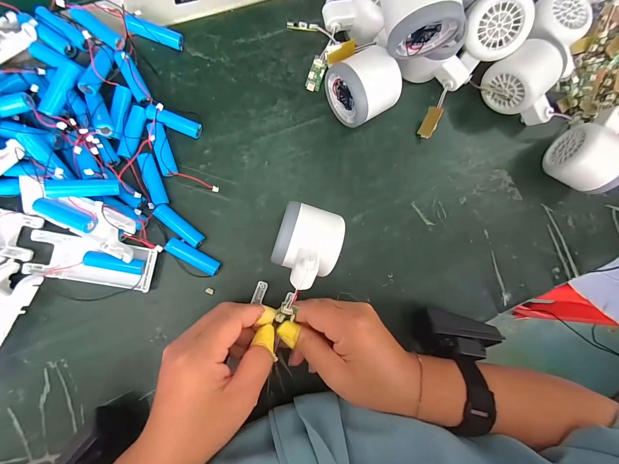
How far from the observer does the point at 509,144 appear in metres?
0.34

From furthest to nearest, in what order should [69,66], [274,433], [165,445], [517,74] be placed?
[517,74] > [69,66] > [274,433] > [165,445]

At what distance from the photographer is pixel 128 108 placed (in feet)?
0.91

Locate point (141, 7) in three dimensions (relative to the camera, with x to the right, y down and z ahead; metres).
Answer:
(-0.167, -0.224, 0.292)

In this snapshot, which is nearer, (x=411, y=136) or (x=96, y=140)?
(x=96, y=140)

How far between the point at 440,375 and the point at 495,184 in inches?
8.48

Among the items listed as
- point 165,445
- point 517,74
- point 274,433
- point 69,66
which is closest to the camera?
point 165,445

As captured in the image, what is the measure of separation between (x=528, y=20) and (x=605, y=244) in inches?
10.09

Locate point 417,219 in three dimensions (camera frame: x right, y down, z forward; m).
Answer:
(0.116, -0.014, 0.316)

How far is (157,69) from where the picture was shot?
11.59 inches

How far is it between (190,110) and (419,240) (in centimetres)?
27.0

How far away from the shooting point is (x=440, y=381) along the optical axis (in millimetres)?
244

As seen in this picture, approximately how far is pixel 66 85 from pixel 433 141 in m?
0.36

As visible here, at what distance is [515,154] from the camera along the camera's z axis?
1.103 feet

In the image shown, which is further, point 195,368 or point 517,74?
point 517,74

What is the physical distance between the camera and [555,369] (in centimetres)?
106.2

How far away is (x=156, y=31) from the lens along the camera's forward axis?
0.916ft

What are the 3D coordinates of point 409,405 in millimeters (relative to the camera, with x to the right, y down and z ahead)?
(79, 136, 230)

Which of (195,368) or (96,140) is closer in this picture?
(195,368)

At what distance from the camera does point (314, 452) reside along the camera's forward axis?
21.4cm

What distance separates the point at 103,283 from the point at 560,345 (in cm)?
135.3

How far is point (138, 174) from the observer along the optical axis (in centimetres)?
27.5

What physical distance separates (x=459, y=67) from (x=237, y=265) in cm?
29.9
